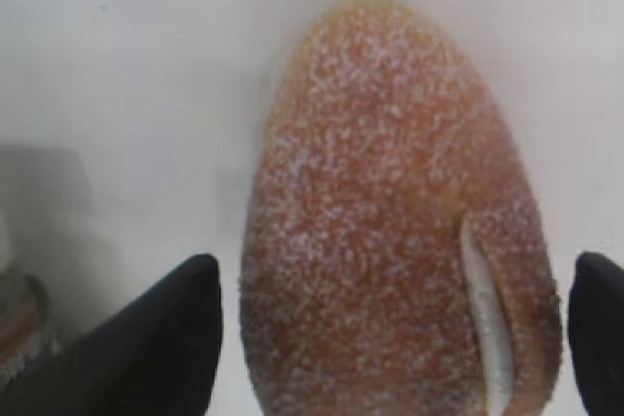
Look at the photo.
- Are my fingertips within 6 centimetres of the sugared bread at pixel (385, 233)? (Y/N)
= Y.
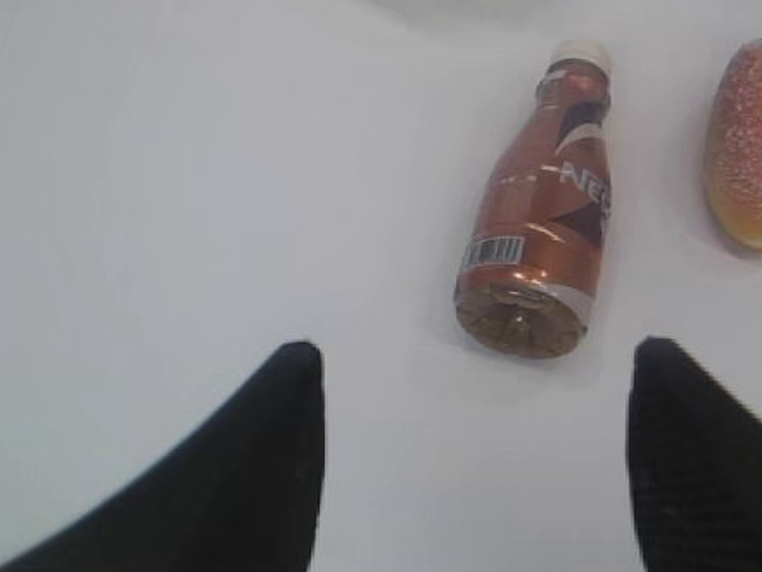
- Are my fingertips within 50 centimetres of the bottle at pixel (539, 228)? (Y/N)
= Y.
